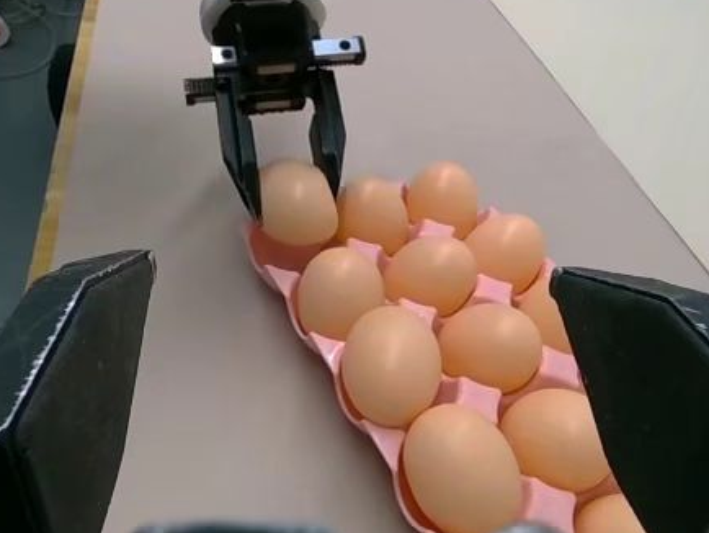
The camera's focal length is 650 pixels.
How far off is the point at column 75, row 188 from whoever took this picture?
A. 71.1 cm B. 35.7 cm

B

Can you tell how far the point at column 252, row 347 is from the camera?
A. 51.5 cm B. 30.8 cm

B

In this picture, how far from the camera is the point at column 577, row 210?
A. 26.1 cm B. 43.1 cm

B

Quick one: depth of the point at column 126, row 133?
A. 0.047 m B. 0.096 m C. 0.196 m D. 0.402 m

D

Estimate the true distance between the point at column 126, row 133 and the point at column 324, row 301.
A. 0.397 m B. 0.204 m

B

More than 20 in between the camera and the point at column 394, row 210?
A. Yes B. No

B

